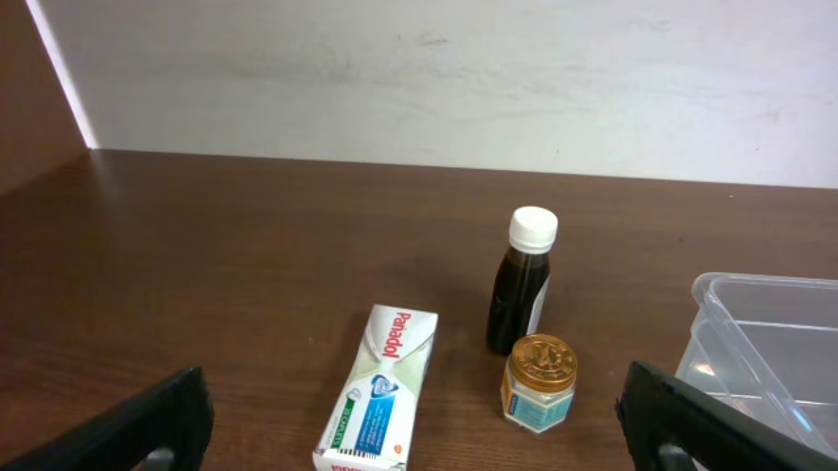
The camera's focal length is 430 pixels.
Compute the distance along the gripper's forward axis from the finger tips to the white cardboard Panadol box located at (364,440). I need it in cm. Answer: 9.0 cm
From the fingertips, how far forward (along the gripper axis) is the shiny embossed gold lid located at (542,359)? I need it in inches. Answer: 5.2 in
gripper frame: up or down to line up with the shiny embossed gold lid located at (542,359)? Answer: down
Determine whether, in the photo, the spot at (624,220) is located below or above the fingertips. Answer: above
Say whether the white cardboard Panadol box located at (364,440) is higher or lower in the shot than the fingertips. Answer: lower
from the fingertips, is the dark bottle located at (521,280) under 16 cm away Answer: no
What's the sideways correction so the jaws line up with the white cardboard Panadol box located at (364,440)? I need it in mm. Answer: 30 mm to the left
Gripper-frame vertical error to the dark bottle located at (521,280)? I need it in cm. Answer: 8.4 cm down
